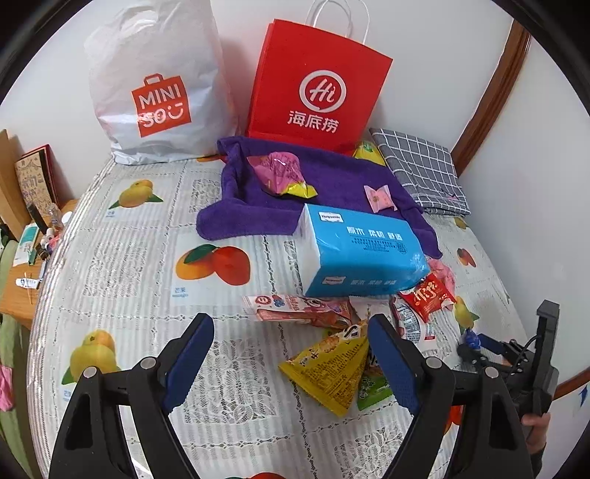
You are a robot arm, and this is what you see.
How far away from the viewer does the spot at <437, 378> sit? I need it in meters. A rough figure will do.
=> 0.06 m
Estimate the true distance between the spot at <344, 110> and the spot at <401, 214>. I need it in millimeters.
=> 228 mm
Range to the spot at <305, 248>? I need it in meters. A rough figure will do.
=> 0.24 m
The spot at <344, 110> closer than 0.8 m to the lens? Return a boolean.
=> True
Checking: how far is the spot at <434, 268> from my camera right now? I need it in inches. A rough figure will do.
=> 11 in
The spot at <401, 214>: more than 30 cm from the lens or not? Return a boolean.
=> True
